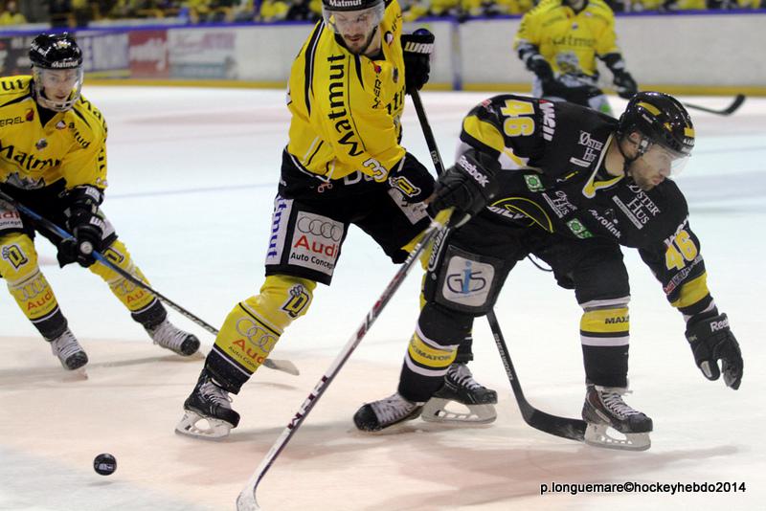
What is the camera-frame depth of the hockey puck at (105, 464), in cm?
633.6
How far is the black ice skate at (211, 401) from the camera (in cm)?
707.0
